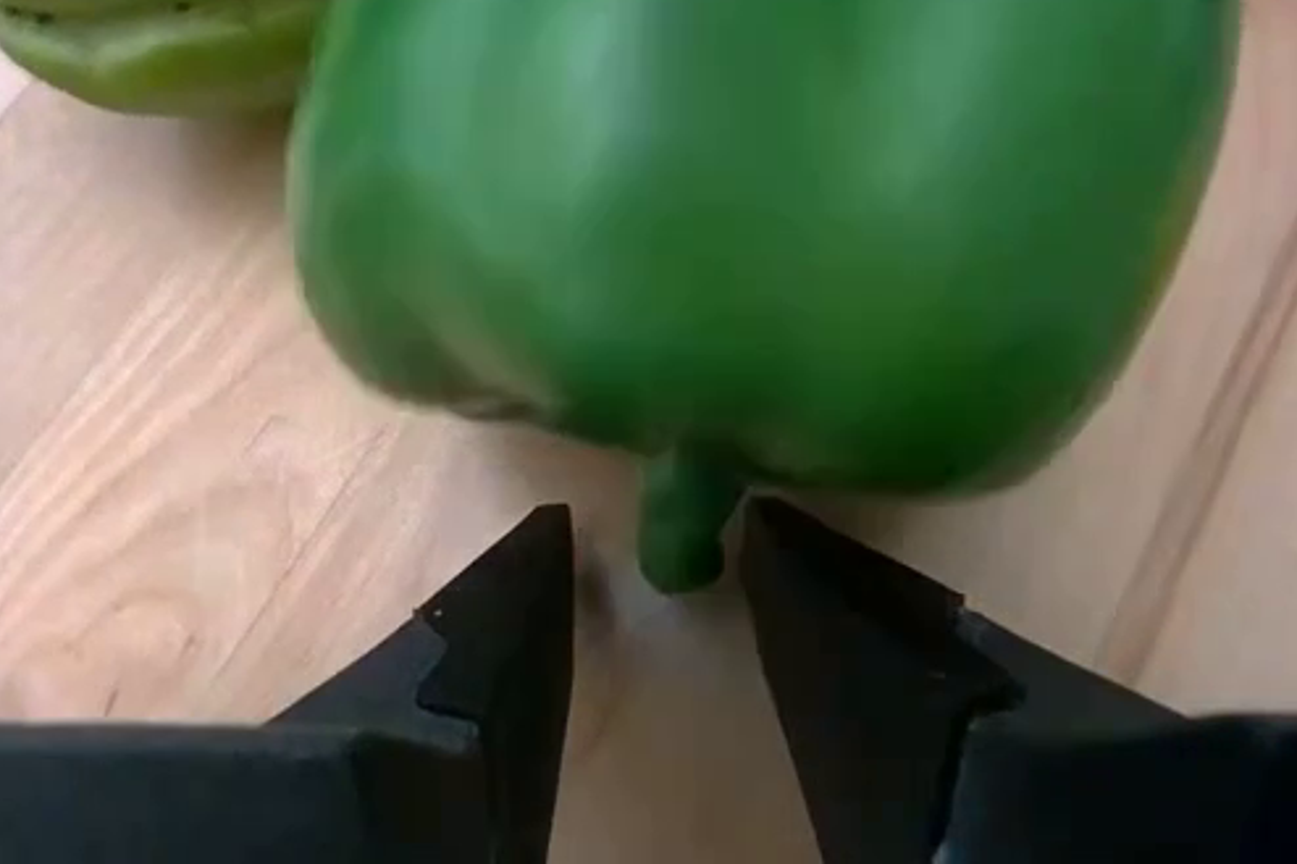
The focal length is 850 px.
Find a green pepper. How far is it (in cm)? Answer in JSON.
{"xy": [765, 193], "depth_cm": 5.1}
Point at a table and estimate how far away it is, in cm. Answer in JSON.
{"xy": [72, 481], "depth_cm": 12.4}
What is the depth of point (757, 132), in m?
0.051
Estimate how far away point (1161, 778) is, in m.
0.040
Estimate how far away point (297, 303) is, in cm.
12.8
